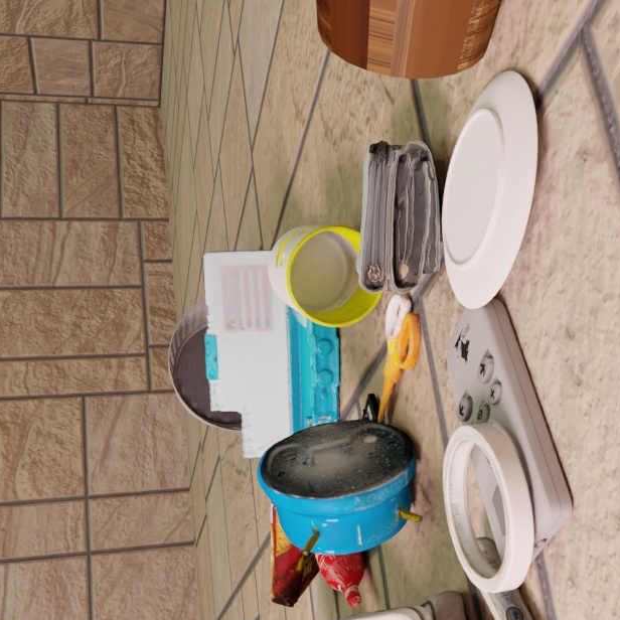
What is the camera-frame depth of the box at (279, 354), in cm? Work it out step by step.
Edge pixels: (256, 250), (259, 457)
Real size across the line of sight ≈ 21.7 cm
Size in the image = √((259 − 256)² + (457 − 250)²) = 207 px
Focal length ≈ 920 px
Distance = focal length × real size ÷ size in the image = 920 × 21.7 ÷ 207 = 96.4 cm
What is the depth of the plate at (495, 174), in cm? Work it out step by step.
Edge pixels: (509, 70), (468, 309)
Real size across the line of sight ≈ 13.9 cm
Size in the image = √((509 − 468)² + (309 − 70)²) = 242 px
Distance = focal length × real size ÷ size in the image = 920 × 13.9 ÷ 242 = 52.8 cm
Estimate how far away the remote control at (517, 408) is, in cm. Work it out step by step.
Edge pixels: (467, 309), (538, 553)
Real size across the line of sight ≈ 14.6 cm
Size in the image = √((538 − 467)² + (553 − 309)²) = 254 px
Distance = focal length × real size ÷ size in the image = 920 × 14.6 ÷ 254 = 52.9 cm
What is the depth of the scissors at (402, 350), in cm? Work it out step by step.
Edge pixels: (395, 295), (385, 423)
Real size across the line of sight ≈ 10.2 cm
Size in the image = √((395 − 385)² + (423 − 295)²) = 128 px
Distance = focal length × real size ÷ size in the image = 920 × 10.2 ÷ 128 = 73.3 cm
